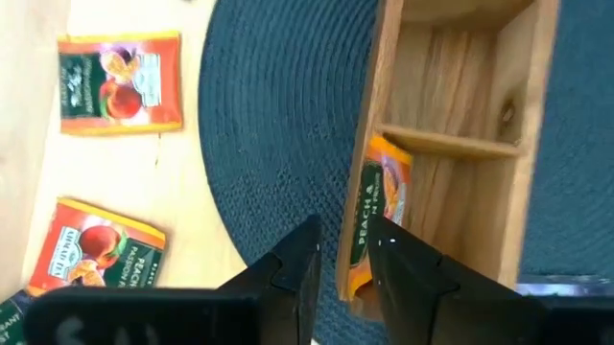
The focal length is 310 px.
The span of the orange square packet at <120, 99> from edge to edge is 3 inches.
